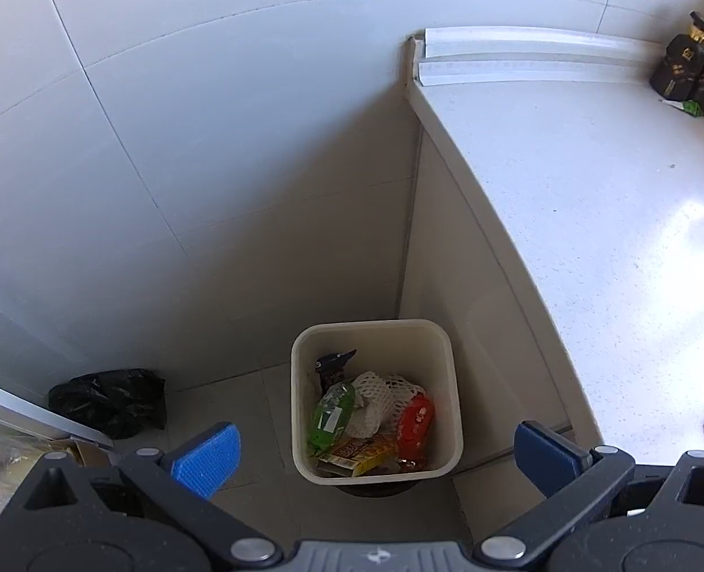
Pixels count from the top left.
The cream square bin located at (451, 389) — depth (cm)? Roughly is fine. 54 cm
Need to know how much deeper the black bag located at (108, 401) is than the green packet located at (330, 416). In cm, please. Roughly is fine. 22 cm
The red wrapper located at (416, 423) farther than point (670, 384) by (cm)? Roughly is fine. 38 cm
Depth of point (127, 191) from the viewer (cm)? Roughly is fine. 44 cm
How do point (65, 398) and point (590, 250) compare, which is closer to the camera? Point (590, 250)
